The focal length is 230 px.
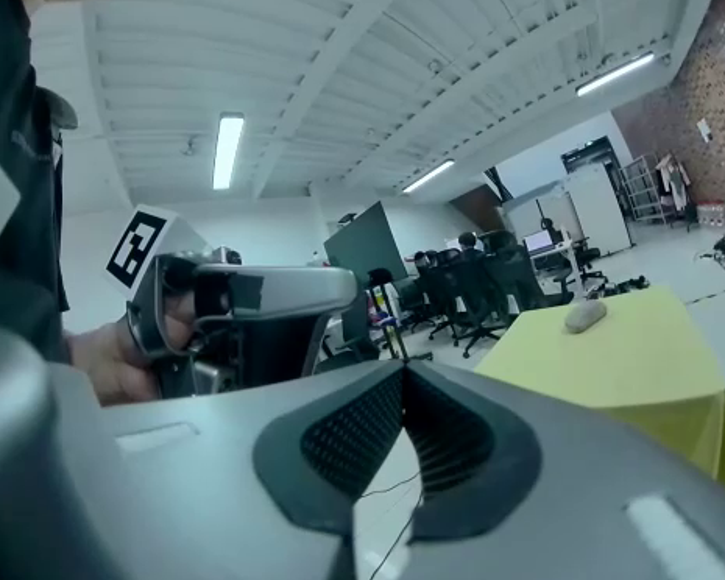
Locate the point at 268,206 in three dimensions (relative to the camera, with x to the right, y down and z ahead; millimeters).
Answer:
(-1472, -1226, 3442)

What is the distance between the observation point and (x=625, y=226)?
2619mm

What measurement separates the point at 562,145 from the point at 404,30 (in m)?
7.119

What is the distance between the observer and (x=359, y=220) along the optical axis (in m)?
2.204

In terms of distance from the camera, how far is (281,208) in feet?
11.631

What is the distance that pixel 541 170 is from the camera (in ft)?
15.010

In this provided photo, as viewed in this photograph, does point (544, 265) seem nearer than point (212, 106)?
No

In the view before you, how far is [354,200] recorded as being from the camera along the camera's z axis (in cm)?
406.6

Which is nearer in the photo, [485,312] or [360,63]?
[360,63]

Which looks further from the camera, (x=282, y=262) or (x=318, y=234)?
(x=318, y=234)

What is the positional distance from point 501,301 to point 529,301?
0.261 m

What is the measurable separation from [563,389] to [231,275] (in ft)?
1.957

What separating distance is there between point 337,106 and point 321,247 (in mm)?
2144

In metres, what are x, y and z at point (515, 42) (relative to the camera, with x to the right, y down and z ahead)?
(1.397, -2.395, 1.198)

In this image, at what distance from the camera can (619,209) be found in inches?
102.52

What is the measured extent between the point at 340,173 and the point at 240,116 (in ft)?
8.031

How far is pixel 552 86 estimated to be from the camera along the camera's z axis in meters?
1.859

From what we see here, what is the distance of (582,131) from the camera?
4083 millimetres

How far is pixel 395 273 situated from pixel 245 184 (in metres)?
2.691

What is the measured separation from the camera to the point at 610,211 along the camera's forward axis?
9.025 feet

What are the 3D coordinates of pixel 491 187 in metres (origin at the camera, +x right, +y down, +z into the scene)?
(2.796, -2.196, 4.286)
